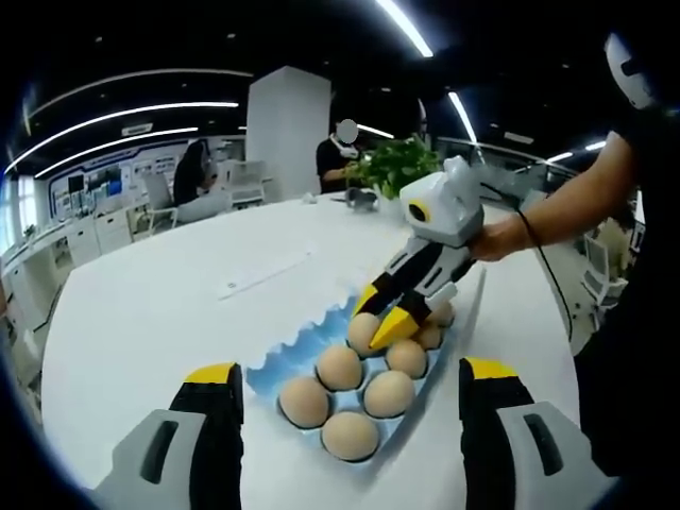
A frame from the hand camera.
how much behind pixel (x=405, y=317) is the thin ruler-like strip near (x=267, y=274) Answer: 9.0 inches
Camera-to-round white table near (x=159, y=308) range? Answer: 11.2 inches
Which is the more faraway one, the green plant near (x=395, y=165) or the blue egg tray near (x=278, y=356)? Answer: The green plant
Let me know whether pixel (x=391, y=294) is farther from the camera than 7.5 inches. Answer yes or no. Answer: Yes
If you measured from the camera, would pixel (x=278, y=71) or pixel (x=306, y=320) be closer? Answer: Pixel (x=306, y=320)
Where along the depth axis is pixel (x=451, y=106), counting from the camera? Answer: 136.3 inches
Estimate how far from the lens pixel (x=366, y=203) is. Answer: 38.4 inches
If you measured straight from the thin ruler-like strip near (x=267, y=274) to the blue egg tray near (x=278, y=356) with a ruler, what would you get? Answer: 9.6 inches
